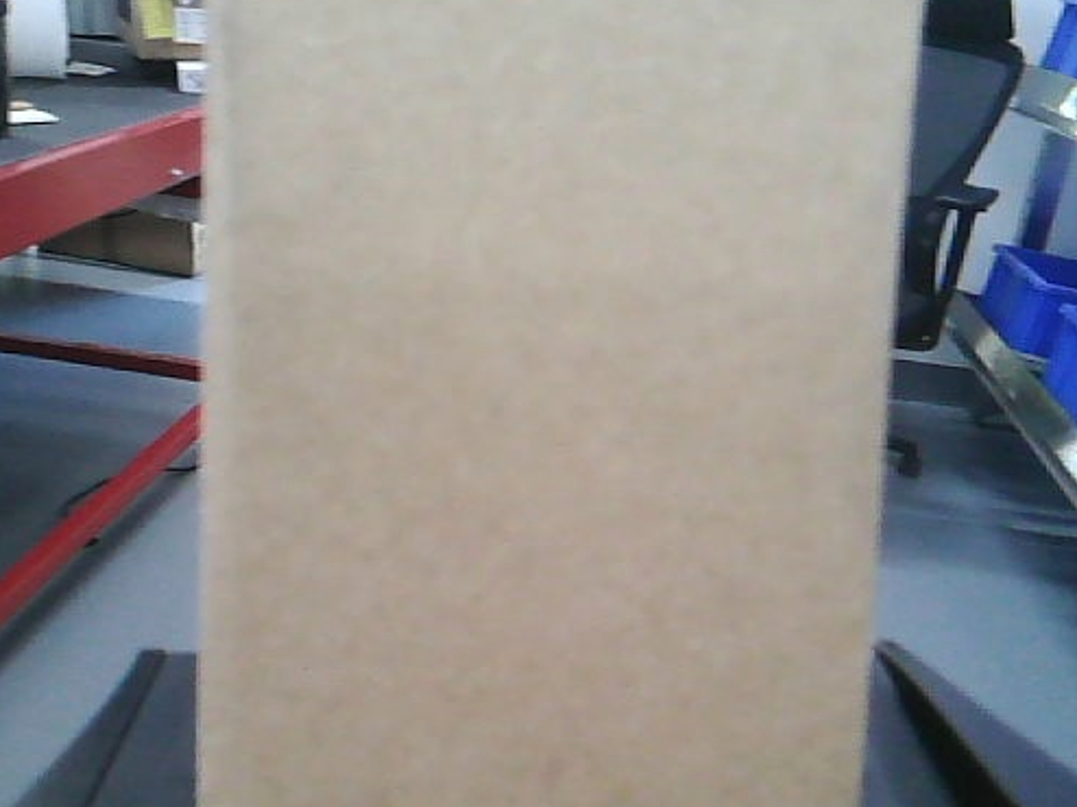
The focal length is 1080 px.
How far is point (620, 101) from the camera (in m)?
0.07
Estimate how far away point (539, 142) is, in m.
0.07
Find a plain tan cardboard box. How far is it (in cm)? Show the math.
Pixel: (548, 437)
Edge pixels: (206, 455), (882, 460)
Size in the image = √((882 - 206)² + (460 - 455)²) = 676 px
Physical size ≈ 4.6 cm
Distance = focal length × physical size / size in the image = 1080 × 4.6 / 676 = 7.3 cm
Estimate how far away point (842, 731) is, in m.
0.08
